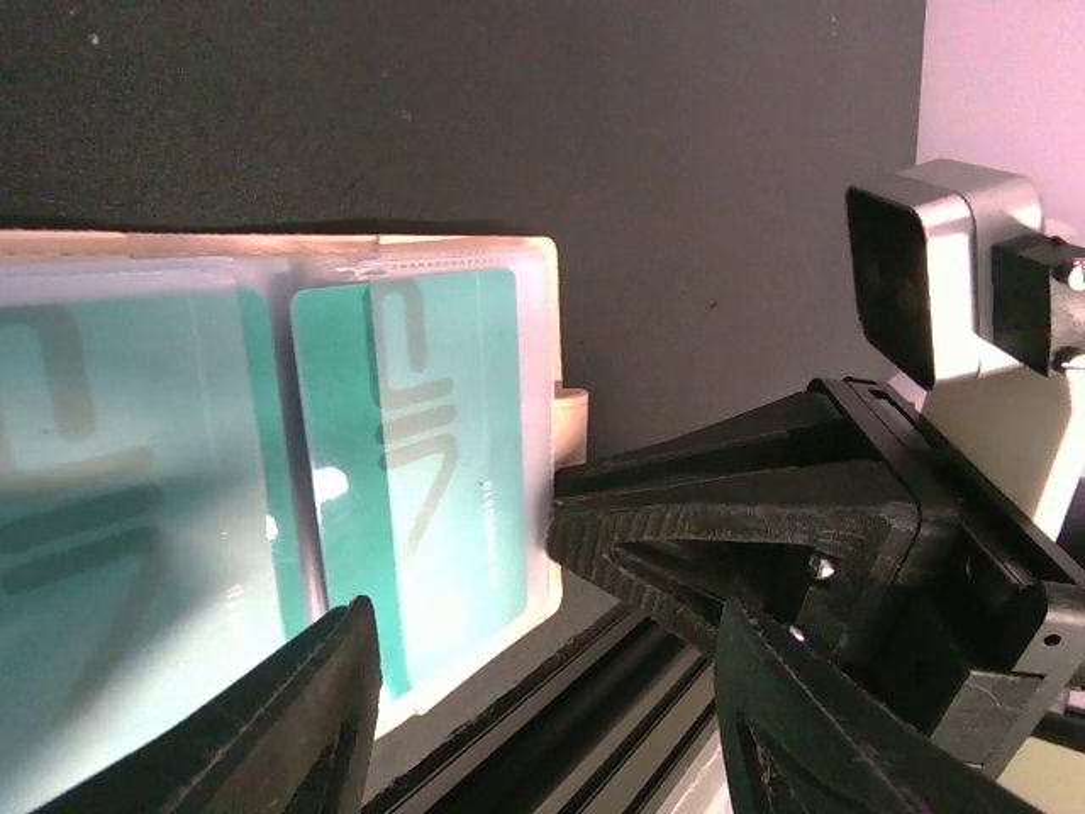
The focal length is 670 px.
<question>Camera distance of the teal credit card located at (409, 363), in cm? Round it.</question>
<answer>around 13 centimetres</answer>
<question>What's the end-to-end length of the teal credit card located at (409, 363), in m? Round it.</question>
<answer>around 0.08 metres</answer>
